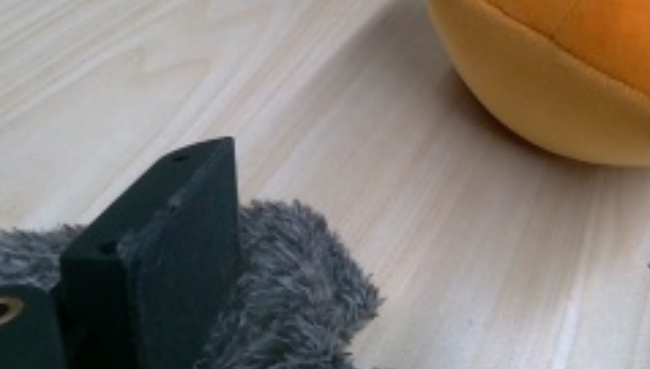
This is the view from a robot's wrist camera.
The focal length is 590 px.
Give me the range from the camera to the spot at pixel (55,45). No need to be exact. 22 centimetres.
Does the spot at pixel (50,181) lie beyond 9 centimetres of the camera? Yes.
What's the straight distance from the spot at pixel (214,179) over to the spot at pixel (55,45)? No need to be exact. 16 centimetres.
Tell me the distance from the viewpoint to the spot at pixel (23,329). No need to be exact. 7 centimetres.
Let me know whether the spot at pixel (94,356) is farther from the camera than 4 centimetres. Yes.
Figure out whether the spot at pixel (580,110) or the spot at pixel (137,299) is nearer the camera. The spot at pixel (137,299).
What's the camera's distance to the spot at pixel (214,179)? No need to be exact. 9 centimetres.
